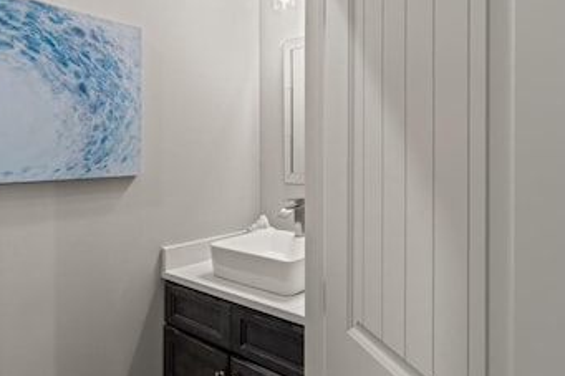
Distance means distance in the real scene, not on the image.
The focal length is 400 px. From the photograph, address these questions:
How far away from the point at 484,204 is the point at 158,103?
5.15 ft

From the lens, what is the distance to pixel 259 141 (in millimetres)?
2229

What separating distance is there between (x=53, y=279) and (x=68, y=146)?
1.54 ft

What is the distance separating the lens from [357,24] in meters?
0.79

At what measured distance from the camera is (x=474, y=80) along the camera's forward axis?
0.49 metres

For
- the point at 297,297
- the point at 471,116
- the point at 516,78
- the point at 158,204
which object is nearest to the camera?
the point at 516,78

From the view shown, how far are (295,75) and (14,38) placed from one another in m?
1.08

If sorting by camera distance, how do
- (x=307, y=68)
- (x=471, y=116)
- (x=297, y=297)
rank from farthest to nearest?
(x=297, y=297), (x=307, y=68), (x=471, y=116)

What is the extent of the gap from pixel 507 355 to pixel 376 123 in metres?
0.43

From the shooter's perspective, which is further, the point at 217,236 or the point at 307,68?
the point at 217,236

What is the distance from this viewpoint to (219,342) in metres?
1.61

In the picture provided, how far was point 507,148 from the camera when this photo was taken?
45cm

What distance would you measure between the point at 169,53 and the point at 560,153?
1715 mm

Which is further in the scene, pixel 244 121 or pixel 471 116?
pixel 244 121

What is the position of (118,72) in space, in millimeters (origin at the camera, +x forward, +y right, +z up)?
(1641, -610, 459)

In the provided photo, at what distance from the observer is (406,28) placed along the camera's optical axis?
63 cm

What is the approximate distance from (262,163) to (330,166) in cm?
131

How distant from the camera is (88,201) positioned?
1.66 meters

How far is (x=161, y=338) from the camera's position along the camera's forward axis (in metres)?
1.92

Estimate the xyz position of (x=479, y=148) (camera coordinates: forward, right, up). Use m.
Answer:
(0.49, 0.26, 0.05)

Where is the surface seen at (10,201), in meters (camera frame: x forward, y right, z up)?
(1.48, -0.86, -0.03)

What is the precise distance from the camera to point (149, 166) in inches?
71.3

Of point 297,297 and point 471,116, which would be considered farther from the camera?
point 297,297
